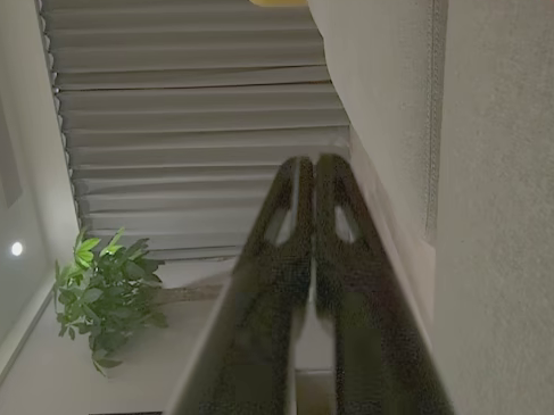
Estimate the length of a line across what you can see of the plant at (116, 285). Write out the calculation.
Real size ≈ 68.1 cm
Edge pixels: (60, 330), (150, 259)
Size in pixels = √((150 - 60)² + (330 - 259)²) = 115 px
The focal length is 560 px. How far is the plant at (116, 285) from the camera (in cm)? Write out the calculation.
Distance from the camera = focal length × real size / size in pixels = 560 × 68.1 / 115 = 331.6 cm
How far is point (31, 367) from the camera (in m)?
3.294
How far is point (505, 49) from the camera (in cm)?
26.5
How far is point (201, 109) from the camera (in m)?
3.896
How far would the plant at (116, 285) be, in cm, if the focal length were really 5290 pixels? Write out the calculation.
Distance from the camera = focal length × real size / size in pixels = 5290 × 68.1 / 115 = 3132.6 cm
